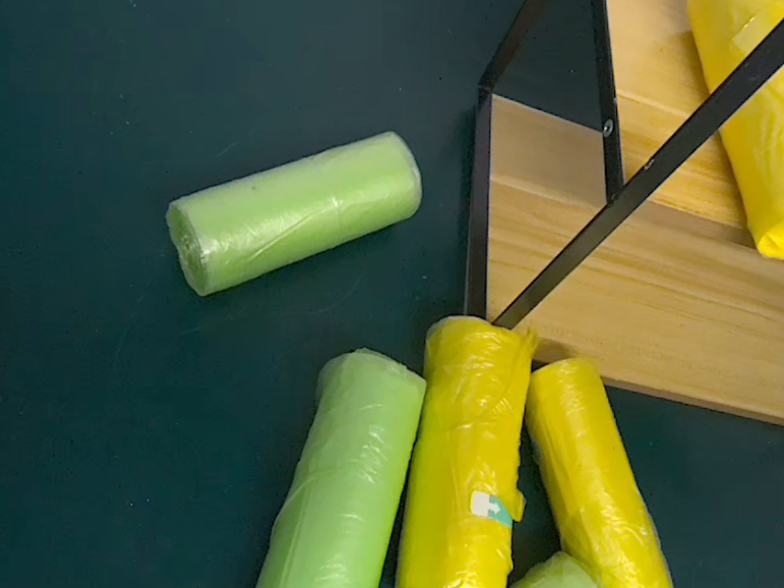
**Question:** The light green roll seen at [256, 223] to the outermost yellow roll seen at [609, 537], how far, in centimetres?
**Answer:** ~23.5 cm.

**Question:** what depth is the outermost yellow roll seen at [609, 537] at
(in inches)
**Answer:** ~13.5 in.

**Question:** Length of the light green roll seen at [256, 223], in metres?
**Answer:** ~0.139 m.

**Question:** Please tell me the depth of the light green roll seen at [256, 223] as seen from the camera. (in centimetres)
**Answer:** ~35.7 cm.

